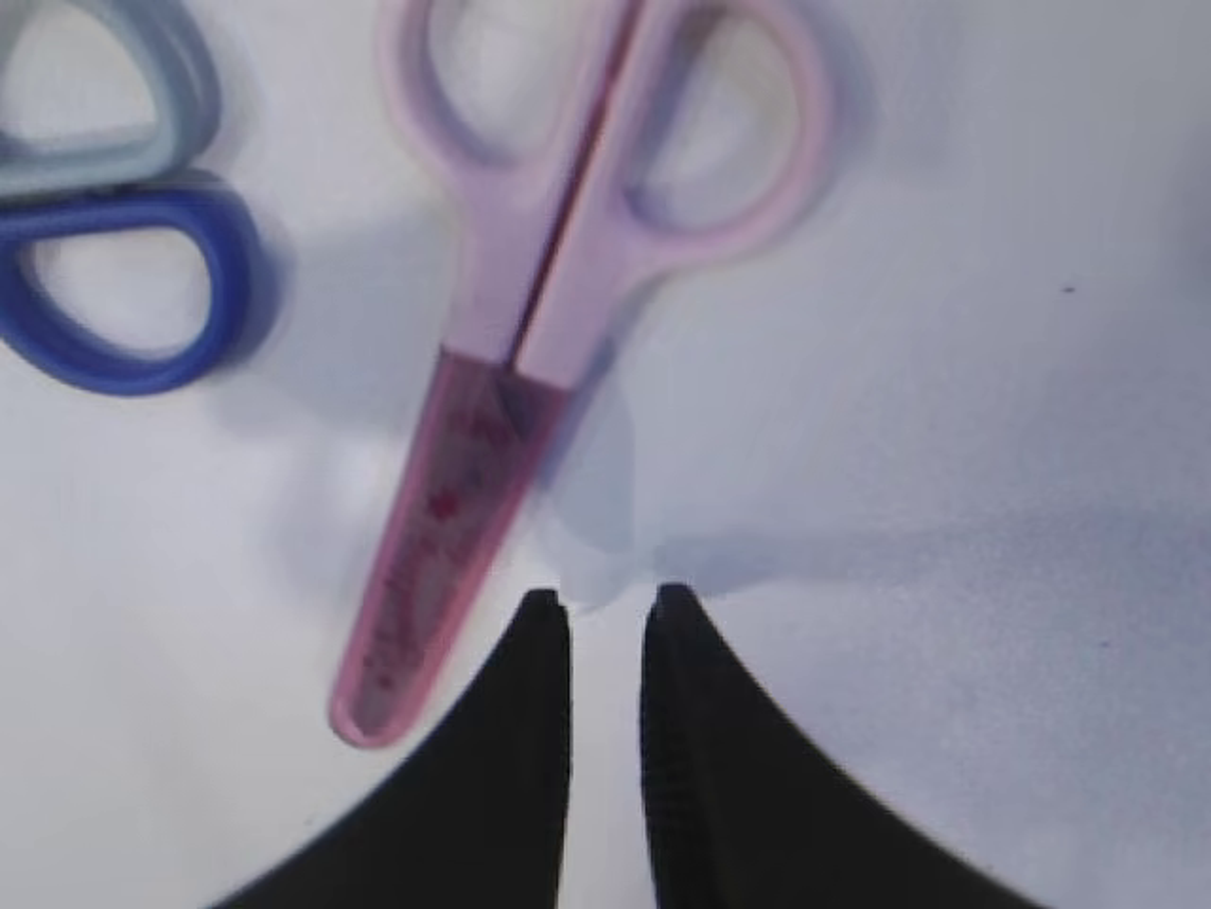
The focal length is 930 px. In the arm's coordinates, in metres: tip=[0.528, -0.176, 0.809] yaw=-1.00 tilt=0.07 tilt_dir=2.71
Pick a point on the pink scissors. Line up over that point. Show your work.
Pink scissors: pixel (561, 245)
Spot straight below the gripper: (604, 554)
Gap right in the image ≈ -0.005 m
Gap up in the image ≈ 0.044 m
Image right, in the arm's axes = (cos(yaw), sin(yaw)) = (cos(-1.00), sin(-1.00)) = (0.540, -0.841)
Image up, in the arm's axes = (-sin(yaw), cos(yaw)) = (0.841, 0.540)
Move = gap right * image right + gap up * image up = -0.005 * (0.540, -0.841) + 0.044 * (0.841, 0.540) = (0.034, 0.028) m
New position = tip + move = (0.528, -0.176) + (0.034, 0.028) = (0.562, -0.148) m
Distance to move = sqrt(0.034^2 + 0.028^2) = 0.044 m
Lined up before moving (within 0.02 m)? 0.044 >= 0.02, so no
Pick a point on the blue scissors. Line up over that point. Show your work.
Blue scissors: pixel (61, 194)
Spot straight below the gripper: (604, 554)
Gap right in the image ≈ -0.065 m
Gap up in the image ≈ 0.050 m
Image right, in the arm's axes = (cos(yaw), sin(yaw)) = (cos(-1.00), sin(-1.00)) = (0.540, -0.841)
Image up, in the arm's axes = (-sin(yaw), cos(yaw)) = (0.841, 0.540)
Move = gap right * image right + gap up * image up = -0.065 * (0.540, -0.841) + 0.050 * (0.841, 0.540) = (0.007, 0.082) m
New position = tip + move = (0.528, -0.176) + (0.007, 0.082) = (0.535, -0.094) m
Distance to move = sqrt(0.007^2 + 0.082^2) = 0.082 m
Lined up before moving (within 0.02 m)? 0.082 >= 0.02, so no
